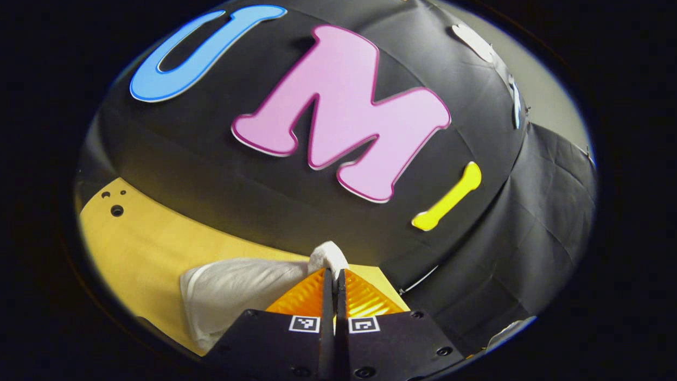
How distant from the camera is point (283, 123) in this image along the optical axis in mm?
251

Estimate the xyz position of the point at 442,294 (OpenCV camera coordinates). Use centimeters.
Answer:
(49.4, 55.5, 56.5)

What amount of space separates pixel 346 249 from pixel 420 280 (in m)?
0.537

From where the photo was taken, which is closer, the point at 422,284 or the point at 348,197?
the point at 348,197

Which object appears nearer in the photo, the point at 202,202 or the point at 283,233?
the point at 202,202

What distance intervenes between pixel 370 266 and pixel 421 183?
18.07 inches

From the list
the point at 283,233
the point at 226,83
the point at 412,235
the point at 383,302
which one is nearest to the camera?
the point at 383,302

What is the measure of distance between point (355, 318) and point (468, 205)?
62.2cm

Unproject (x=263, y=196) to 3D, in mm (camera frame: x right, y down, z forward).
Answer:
(-154, 14, 335)

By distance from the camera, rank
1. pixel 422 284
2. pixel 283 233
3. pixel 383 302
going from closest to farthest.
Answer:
1. pixel 383 302
2. pixel 283 233
3. pixel 422 284

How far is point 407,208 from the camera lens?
429 mm

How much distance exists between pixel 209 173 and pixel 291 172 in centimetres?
17.6

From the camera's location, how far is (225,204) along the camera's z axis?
334 mm

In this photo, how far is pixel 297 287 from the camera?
0.316 feet

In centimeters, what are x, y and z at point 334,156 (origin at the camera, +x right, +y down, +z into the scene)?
(-0.6, -6.9, 30.4)

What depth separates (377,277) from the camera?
0.619 meters

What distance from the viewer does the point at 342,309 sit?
7.3 cm

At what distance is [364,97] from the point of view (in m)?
0.250

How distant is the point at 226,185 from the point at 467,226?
836 mm

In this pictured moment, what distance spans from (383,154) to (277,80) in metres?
0.242

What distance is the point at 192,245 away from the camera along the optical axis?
30.7 centimetres

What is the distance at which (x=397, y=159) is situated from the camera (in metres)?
0.331
